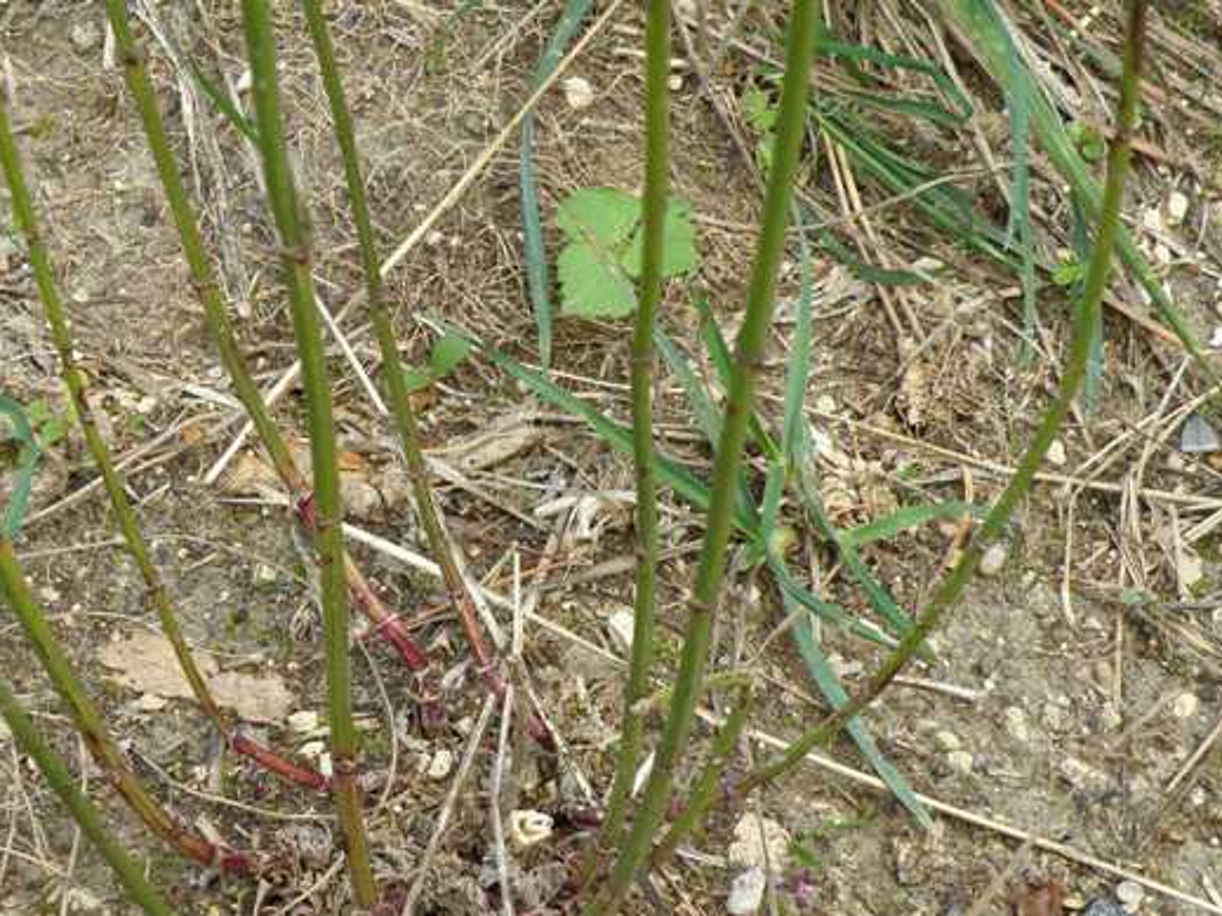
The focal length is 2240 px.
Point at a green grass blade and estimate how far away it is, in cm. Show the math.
Pixel: (855, 724)
Opposite edges: (775, 571), (924, 827)
Size in the image = √((924 - 775)² + (827 - 571)²) = 296 px
True size ≈ 8.2 cm
Distance from the camera = focal length · true size / size in the image = 2240 · 8.2 / 296 = 62.1 cm
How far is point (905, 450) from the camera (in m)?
0.678
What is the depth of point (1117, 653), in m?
0.649
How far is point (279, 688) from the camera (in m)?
0.612
